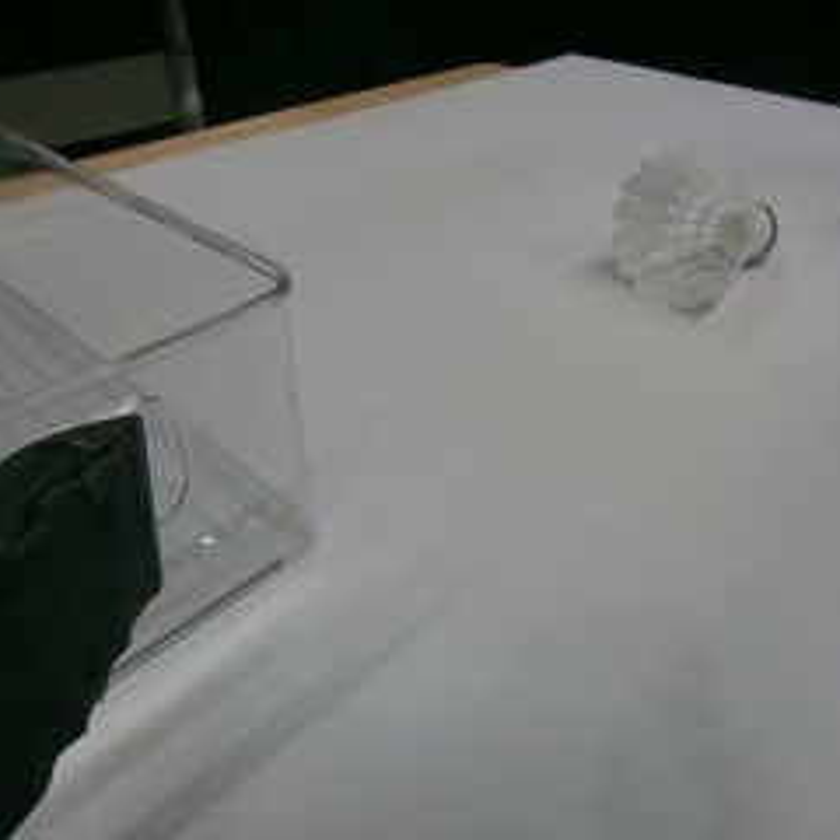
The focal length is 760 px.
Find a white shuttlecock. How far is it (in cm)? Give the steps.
Position in the image: (698, 232)
Opposite edges: (630, 278), (741, 176)
Size in the image = √((741 - 630)² + (278 - 176)²) = 151 px
True size ≈ 5.9 cm
Distance from the camera = focal length · true size / size in the image = 760 · 5.9 / 151 = 29.7 cm
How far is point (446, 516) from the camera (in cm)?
21.7
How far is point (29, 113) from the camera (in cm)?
145.5
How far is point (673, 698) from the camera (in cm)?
17.3
